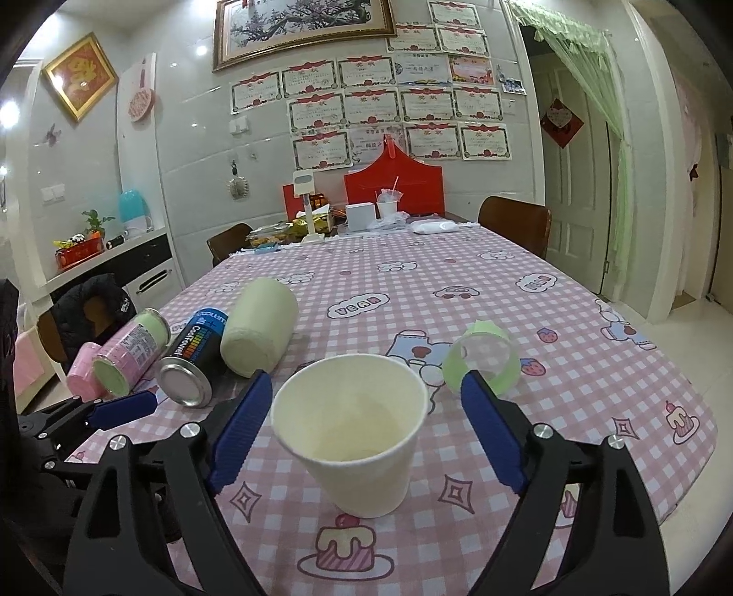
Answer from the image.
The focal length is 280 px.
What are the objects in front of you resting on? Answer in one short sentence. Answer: They are on a table with a pink and white checked cloth.
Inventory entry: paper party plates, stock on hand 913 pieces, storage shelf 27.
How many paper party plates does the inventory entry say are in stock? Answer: 913 pieces
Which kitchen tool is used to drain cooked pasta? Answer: A colander
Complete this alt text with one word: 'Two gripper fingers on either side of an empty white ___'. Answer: Cup
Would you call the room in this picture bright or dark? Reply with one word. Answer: Bright
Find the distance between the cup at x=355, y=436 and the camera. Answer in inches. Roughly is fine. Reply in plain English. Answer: Seen from the camera, the cup at x=355, y=436 lies at a depth of 6 inches.
